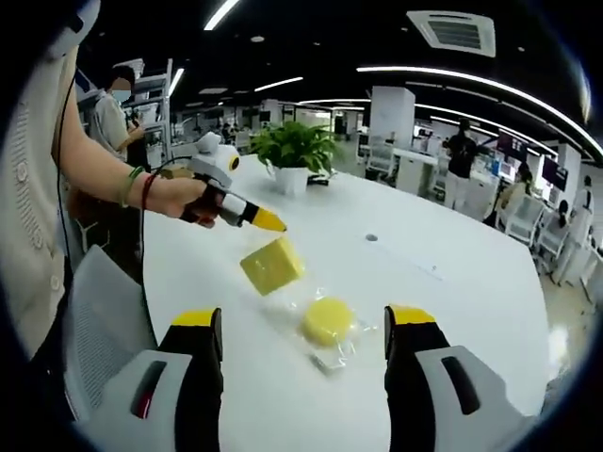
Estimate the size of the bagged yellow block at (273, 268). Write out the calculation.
Actual span ≈ 6.6 cm
Endpoints: (261, 247), (283, 285)
Apparent span = √((283 - 261)² + (285 - 247)²) = 44 px
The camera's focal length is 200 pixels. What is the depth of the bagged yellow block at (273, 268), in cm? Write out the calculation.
Depth = focal length · actual span / apparent span = 200 · 6.6 / 44 = 30.0 cm
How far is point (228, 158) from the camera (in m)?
0.29
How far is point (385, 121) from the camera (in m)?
4.65
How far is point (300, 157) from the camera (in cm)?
77.2
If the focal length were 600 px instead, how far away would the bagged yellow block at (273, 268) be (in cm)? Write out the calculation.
Depth = focal length · actual span / apparent span = 600 · 6.6 / 44 = 90.0 cm
